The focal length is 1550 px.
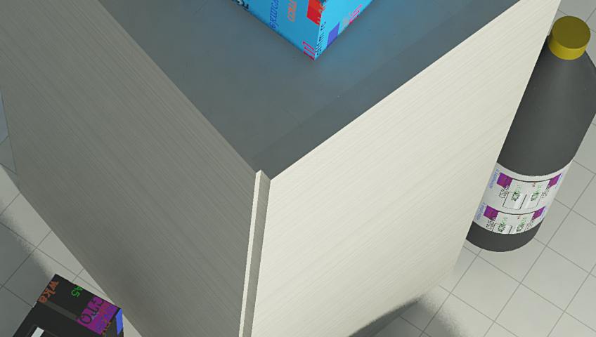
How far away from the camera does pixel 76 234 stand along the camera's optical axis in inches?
53.02

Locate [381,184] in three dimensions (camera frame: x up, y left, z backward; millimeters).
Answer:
(-11, -57, -1051)

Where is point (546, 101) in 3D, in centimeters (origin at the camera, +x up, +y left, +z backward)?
(5.3, -19.6, -121.9)

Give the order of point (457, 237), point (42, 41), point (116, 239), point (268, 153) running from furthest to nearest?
point (457, 237) > point (116, 239) > point (42, 41) > point (268, 153)

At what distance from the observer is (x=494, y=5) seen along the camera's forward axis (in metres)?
0.959

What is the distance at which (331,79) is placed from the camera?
0.926 metres

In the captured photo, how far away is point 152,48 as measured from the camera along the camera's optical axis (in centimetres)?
92.7

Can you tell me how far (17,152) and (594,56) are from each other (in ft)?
1.921

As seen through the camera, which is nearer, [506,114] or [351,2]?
[351,2]

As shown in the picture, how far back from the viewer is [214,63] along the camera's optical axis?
0.926 metres

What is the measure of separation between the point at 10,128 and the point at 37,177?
53mm

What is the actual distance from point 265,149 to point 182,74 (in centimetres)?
7.0

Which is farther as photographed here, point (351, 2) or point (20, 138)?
point (20, 138)

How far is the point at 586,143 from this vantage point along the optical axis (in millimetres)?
1500

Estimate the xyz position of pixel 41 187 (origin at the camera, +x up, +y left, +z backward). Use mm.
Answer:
(-16, 224, -1348)

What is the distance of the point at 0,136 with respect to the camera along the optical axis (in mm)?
2425

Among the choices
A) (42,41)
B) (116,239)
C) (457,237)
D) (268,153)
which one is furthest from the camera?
(457,237)

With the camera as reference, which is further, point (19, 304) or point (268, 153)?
point (19, 304)

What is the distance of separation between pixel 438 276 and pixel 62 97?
426 mm

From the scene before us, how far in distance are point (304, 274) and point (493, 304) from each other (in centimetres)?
37.4

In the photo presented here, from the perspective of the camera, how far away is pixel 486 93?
1.064m

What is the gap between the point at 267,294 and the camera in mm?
1059

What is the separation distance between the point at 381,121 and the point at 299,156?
7.5cm
